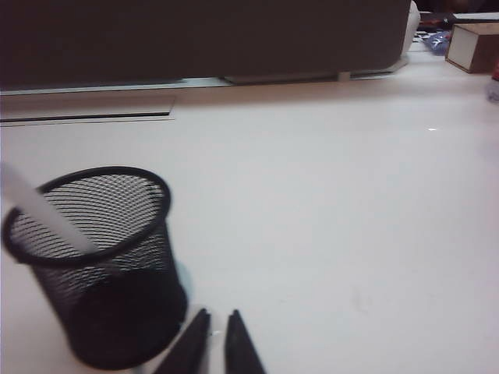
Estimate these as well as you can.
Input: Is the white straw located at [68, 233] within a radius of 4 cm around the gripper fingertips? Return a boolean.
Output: false
